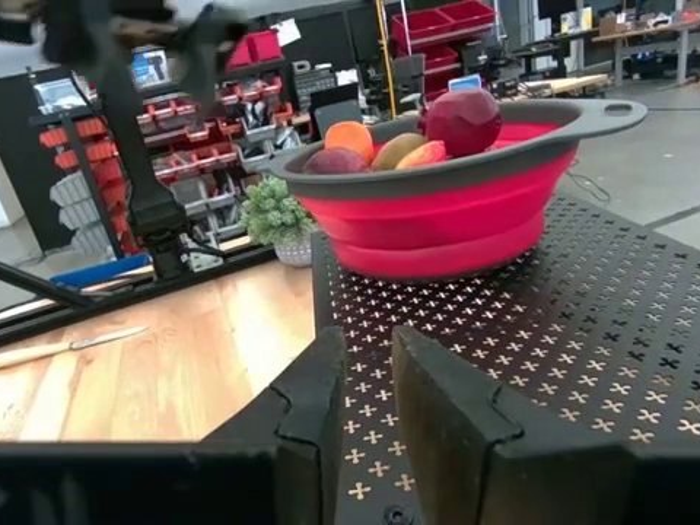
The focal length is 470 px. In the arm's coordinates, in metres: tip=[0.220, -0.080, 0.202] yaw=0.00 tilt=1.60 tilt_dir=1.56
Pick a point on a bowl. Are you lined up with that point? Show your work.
Bowl: pixel (436, 220)
Where the gripper would land if it went straight down: below the picture
Offset right in the picture ≈ 0.048 m
Offset up in the picture ≈ 0.142 m
Picture right, in the arm's axes = (cos(yaw), sin(yaw)) = (cos(0.00), sin(0.00)) = (1.000, 0.000)
Picture up, in the arm's axes = (-sin(yaw), cos(yaw)) = (0.000, 1.000)
Move = offset right · picture right + offset up · picture up = 0.048 · (1.000, 0.000) + 0.142 · (0.000, 1.000) = (0.048, 0.142) m
New position = tip + move = (0.220, -0.080) + (0.048, 0.142) = (0.268, 0.062) m
Length of the move = √(0.048² + 0.142²) = 0.150 m
Lined up (within 0.02 m)? 0.150 ≥ 0.02, so no
